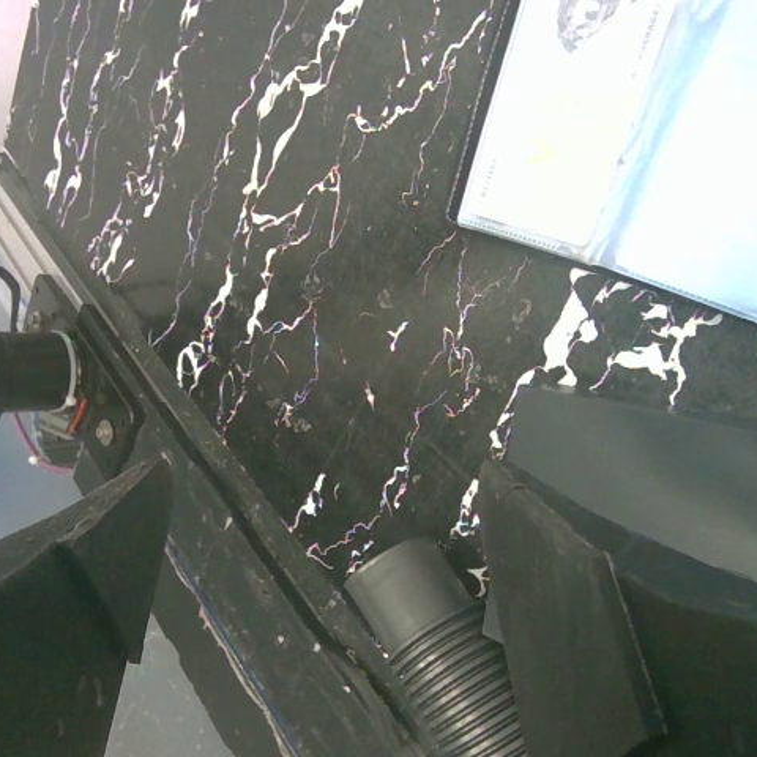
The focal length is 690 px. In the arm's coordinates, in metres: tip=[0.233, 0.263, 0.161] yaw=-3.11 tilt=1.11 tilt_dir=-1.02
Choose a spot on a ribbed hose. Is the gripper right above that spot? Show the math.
Ribbed hose: at (443, 663)
Going straight down, the gripper lands at: (575, 442)
Error right in the picture ~ -0.051 m
Error up in the picture ~ -0.086 m
Picture right, in the arm's axes = (cos(yaw), sin(yaw)) = (cos(-3.11), sin(-3.11)) = (-1.000, -0.032)
Picture up, in the arm's axes = (-sin(yaw), cos(yaw)) = (0.032, -1.000)
Move = error right * picture right + error up * picture up = -0.051 * (-1.000, -0.032) + (-0.086) * (0.032, -1.000) = (0.048, 0.088) m
New position = tip + move = (0.233, 0.263) + (0.048, 0.088) = (0.281, 0.351) m
Distance to move = sqrt(0.048**2 + 0.088**2) = 0.100 m
Lined up (within 0.02 m)? 0.100 >= 0.02, so no
